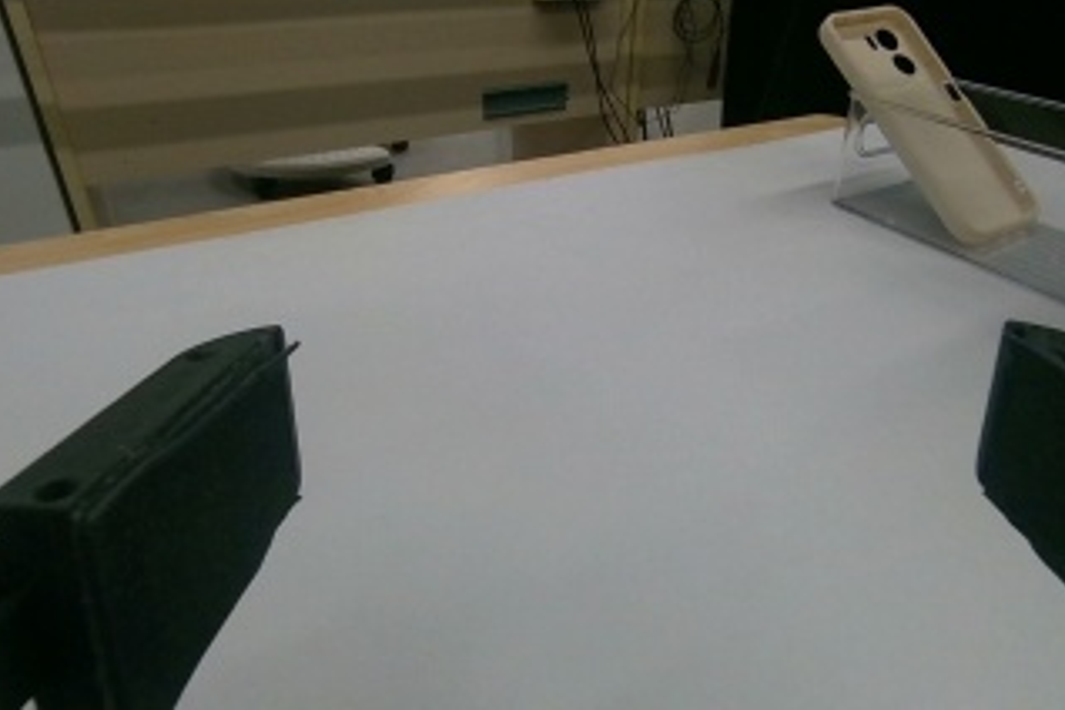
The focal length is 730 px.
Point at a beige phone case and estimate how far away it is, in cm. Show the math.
Position in the image: (936, 132)
Edges: (851, 12), (1004, 235)
Span in pixels = sqrt((1004 - 851)^2 + (235 - 12)^2) = 270 px
Physical span: about 16.8 cm
Distance = focal length * physical span / span in pixels = 730 * 16.8 / 270 = 45.4 cm
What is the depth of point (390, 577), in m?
0.207
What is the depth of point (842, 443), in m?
0.264
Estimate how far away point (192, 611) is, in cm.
6.9
